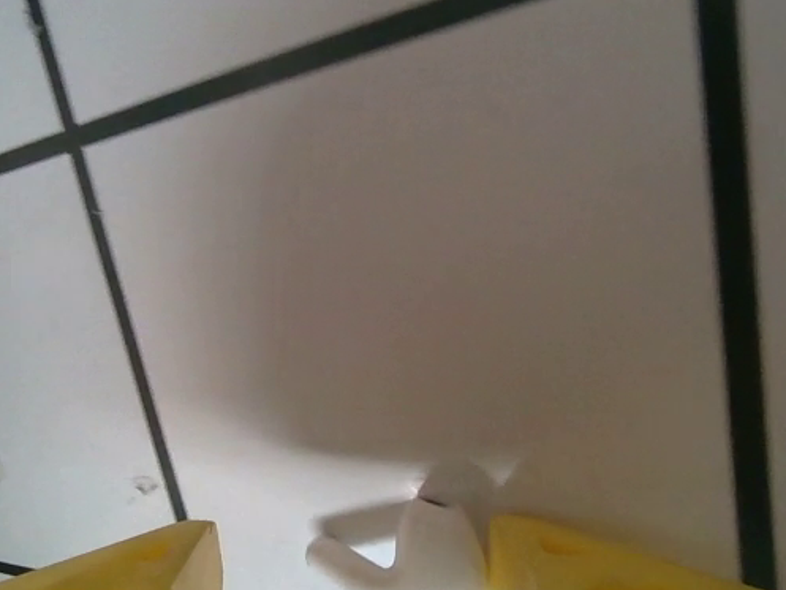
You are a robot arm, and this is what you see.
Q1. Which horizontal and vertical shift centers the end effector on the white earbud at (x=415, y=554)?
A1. Go 0.4 inches to the right and 0.1 inches down.

